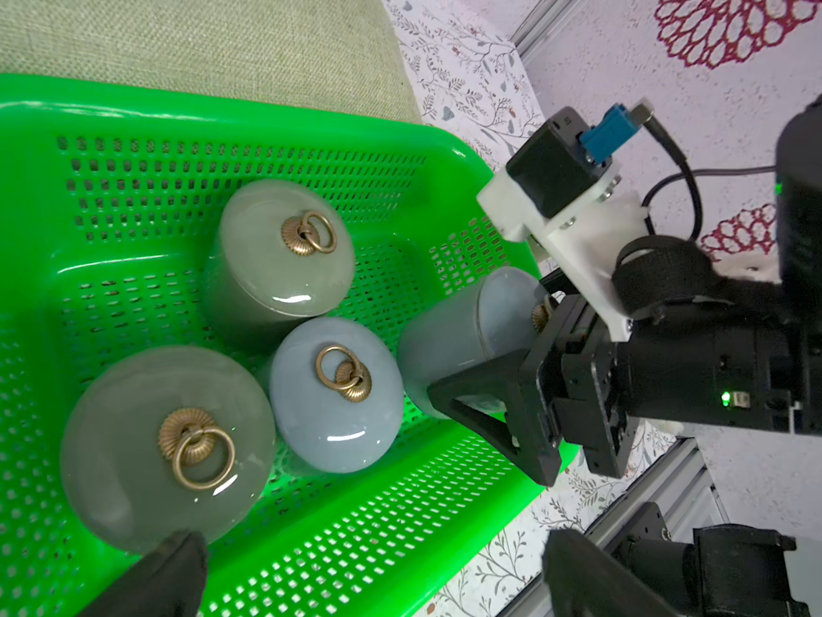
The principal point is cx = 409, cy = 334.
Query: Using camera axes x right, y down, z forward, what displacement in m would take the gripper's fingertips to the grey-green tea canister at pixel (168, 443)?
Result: [-0.082, -0.012, 0.049]
